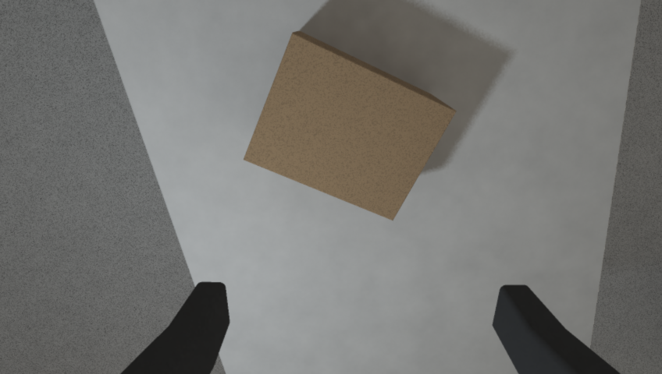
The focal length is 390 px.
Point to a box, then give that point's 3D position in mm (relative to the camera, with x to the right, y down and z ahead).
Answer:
(346, 127), at (14, -54, 353)

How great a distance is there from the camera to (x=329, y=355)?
0.585m

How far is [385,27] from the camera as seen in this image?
407mm

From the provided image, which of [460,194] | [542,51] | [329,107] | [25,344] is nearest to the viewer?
[329,107]

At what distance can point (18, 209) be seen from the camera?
4.324ft

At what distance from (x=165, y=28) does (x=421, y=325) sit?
50.4 centimetres

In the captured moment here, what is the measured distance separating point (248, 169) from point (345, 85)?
18.4 cm

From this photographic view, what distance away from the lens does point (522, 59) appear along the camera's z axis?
0.422 meters

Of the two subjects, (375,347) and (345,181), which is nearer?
(345,181)

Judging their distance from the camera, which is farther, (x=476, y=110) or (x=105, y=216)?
(x=105, y=216)

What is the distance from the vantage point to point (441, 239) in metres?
0.509

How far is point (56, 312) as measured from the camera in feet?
4.885

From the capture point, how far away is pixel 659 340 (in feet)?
5.210

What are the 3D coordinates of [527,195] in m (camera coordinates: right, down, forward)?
(0.246, 0.010, 0.485)

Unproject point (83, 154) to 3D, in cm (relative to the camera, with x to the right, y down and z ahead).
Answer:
(-79.7, -10.4, 124.5)

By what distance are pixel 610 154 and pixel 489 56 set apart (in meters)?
0.200

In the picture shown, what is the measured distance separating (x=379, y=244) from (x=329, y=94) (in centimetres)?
24.0

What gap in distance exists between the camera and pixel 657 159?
127.9 cm
